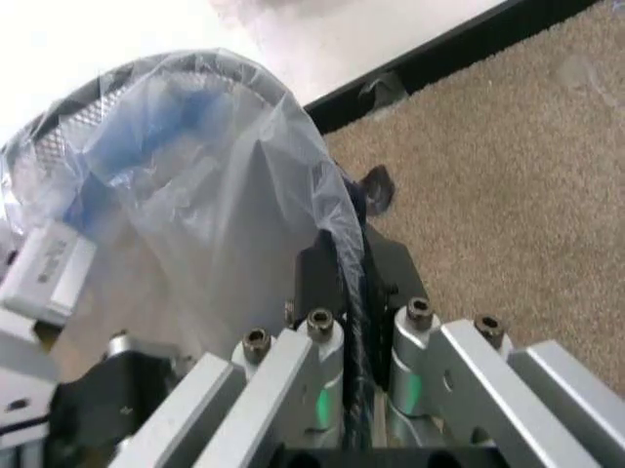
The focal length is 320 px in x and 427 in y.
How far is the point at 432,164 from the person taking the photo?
41.4cm

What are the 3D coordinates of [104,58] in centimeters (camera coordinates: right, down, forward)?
(-27.9, -18.4, 42.9)

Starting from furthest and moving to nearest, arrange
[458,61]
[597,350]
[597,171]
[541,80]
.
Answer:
[458,61] → [541,80] → [597,171] → [597,350]

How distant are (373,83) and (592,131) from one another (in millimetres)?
258

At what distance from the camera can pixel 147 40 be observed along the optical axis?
16.25 inches

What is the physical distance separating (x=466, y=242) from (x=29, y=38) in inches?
22.91

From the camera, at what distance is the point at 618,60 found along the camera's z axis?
13.97 inches

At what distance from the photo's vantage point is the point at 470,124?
412 mm

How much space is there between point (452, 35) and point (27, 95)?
2.003 ft

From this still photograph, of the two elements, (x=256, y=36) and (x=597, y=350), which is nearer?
(x=597, y=350)

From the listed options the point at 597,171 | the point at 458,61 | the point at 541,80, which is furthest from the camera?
the point at 458,61

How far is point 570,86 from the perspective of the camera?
37.0 centimetres

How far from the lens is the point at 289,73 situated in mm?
449

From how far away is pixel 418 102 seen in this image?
1.510 feet

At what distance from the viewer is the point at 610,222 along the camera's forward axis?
0.985ft

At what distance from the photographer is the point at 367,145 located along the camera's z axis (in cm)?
46.9

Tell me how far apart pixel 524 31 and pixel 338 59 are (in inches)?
9.77

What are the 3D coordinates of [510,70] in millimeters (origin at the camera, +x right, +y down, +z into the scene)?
(267, -167, 414)

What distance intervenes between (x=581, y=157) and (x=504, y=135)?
7.8 cm

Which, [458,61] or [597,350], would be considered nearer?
[597,350]

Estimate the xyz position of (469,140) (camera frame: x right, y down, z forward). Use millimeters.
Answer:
(206, -94, 404)

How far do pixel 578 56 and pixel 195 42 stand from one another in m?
0.480

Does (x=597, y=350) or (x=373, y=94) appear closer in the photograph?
(x=597, y=350)
